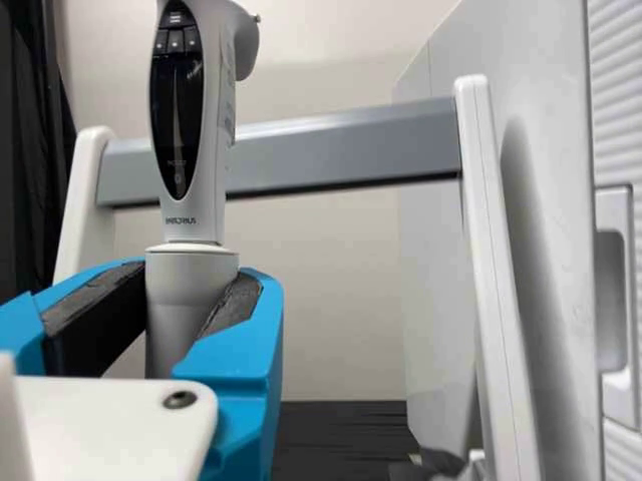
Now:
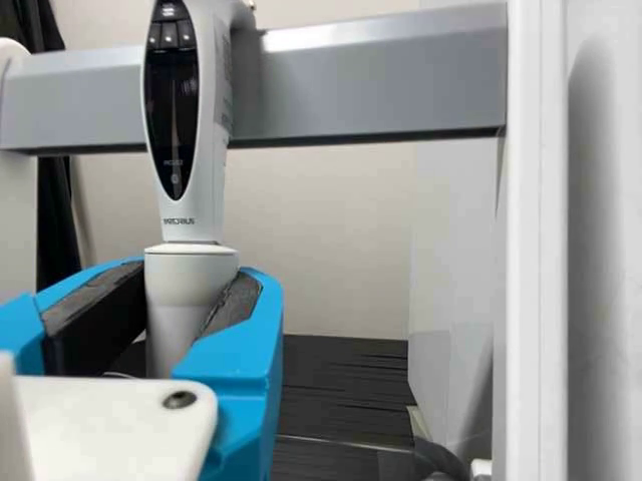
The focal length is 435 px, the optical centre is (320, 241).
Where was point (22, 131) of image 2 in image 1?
[115, 192]
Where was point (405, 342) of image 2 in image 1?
[404, 402]
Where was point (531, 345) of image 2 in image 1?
[493, 310]
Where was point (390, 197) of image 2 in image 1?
[378, 268]
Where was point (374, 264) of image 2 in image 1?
[367, 331]
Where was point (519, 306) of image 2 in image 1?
[482, 284]
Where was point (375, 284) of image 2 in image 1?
[370, 351]
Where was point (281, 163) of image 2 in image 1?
[277, 241]
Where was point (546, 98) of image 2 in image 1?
[484, 152]
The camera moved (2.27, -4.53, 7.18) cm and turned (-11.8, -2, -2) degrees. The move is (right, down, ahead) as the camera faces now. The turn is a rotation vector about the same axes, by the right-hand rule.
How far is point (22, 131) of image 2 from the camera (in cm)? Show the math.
In image 1: (115, 192)
Lens distortion: small
Without the rotation = (115, 192) rotated by (11.8, 2, 2) degrees = (128, 92)
Disparity in x = 128 - 22 = 106 px
Pixels from centre = 128 - 320 = -192 px
Depth = (focal length * move right - pixels from centre * move ahead) / disparity = (435 * 2.27 - (-192) * 7.18) / 106 = (987.45 - (-1378.56)) / 106 = 2366.01 / 106 = 22.3 cm
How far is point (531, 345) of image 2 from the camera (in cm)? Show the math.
In image 1: (493, 310)
Lens distortion: small
Without the rotation = (493, 310) rotated by (11.8, 2, 2) degrees = (508, 226)
Disparity in y = 226 - 345 = -119 px
Pixels from centre = 226 - 241 = -15 px
Depth = (focal length * move down - pixels from centre * move ahead) / disparity = (435 * (-4.53) - (-15) * 7.18) / (-119) = (-1970.55 - (-107.7)) / (-119) = -1862.85 / (-119) = 15.7 cm
